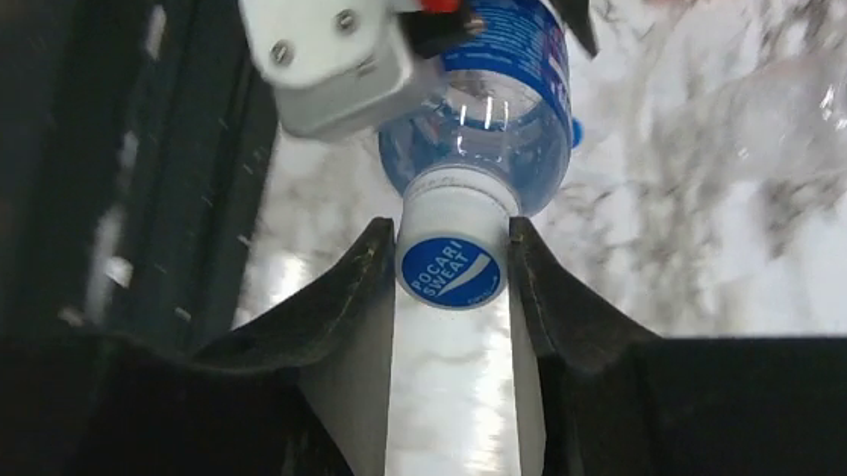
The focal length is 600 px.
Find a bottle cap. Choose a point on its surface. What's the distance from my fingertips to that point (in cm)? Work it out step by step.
Where the fingertips would meet: at (455, 232), depth: about 14.9 cm
Bottle cap: at (453, 232), depth: about 13.2 cm
Ahead = object depth - fingertip depth = 13.2 - 14.9 = -1.7 cm
Right of the fingertips: about 0.0 cm
Down from the fingertips: about -0.2 cm
Total distance = sqrt(ahead^2 + right^2 + down^2) = sqrt((-1.7)^2 + 0.0^2 + (-0.2)^2) = 1.7 cm
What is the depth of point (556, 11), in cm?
20.4
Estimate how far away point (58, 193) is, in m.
0.419
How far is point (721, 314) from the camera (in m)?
0.436
